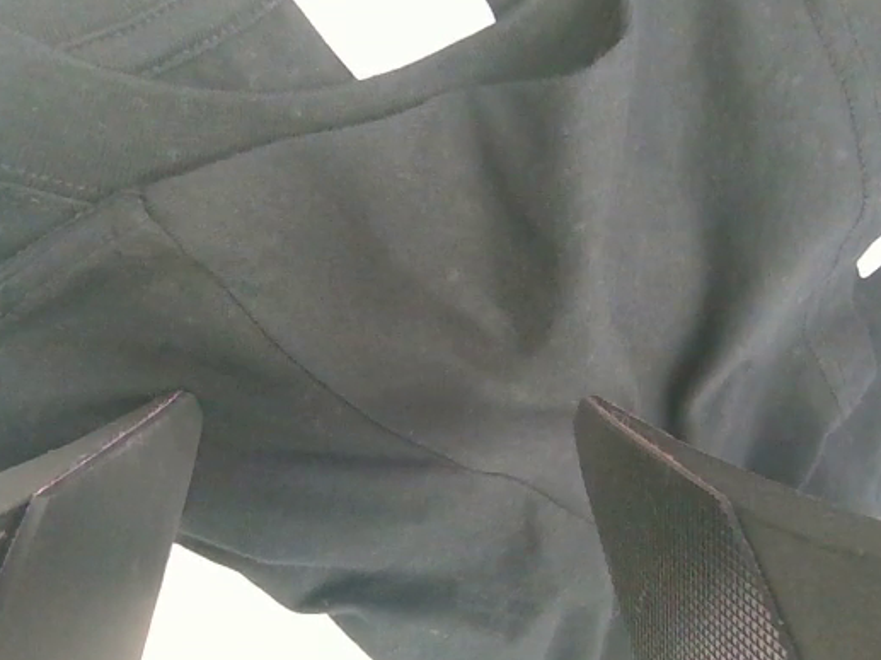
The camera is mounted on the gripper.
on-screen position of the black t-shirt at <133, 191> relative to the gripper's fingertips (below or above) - above
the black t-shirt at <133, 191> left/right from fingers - 4.9 centimetres to the left
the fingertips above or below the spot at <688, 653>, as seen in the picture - above
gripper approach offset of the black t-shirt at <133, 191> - 2.3 centimetres
